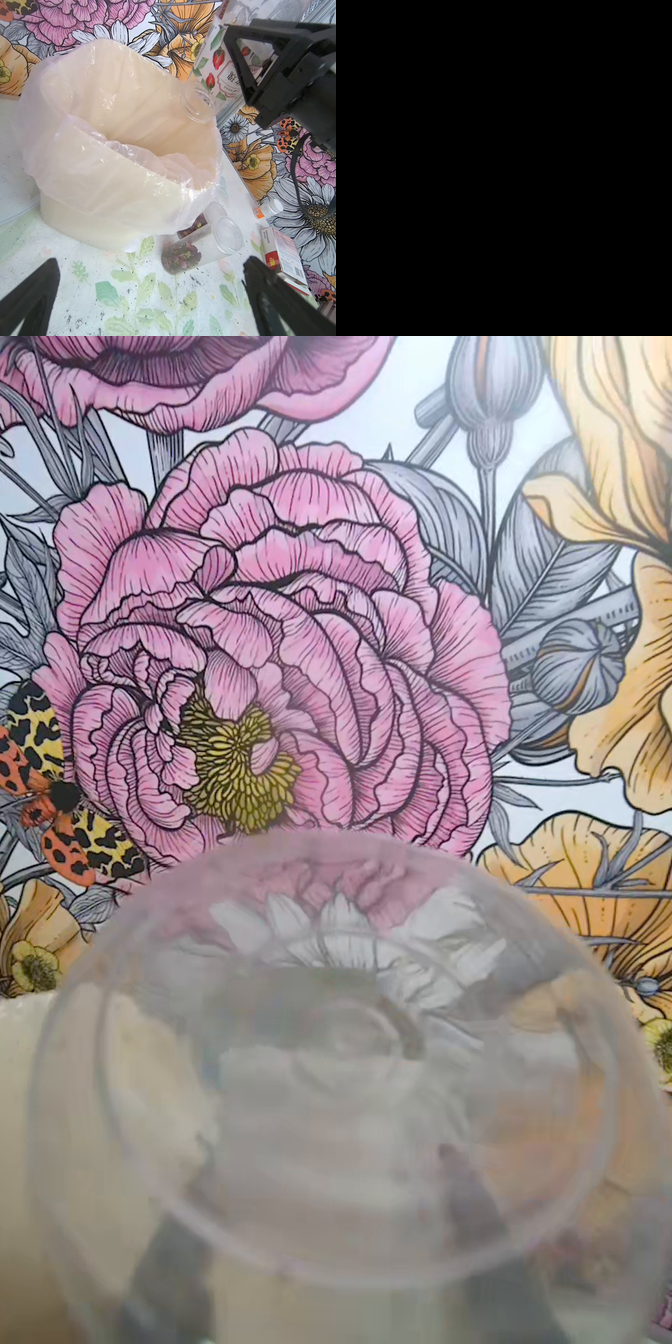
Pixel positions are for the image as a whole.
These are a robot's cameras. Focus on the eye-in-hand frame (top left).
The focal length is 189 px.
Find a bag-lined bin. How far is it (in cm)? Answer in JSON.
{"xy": [124, 162], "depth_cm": 16.7}
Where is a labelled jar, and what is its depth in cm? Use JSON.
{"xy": [207, 84], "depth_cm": 24.4}
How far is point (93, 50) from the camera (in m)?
0.254
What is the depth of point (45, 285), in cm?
8.0
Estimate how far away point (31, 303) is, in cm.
7.1
